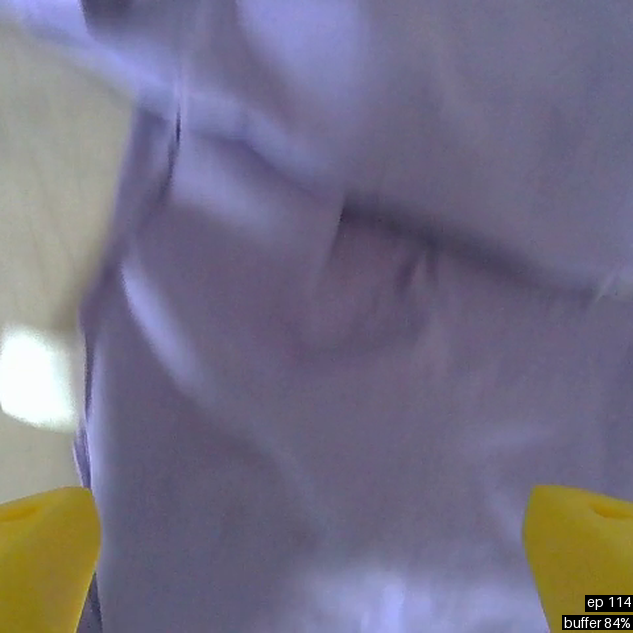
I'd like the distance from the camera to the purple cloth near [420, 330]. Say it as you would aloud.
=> Twenty-four centimetres.
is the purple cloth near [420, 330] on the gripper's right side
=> Yep.
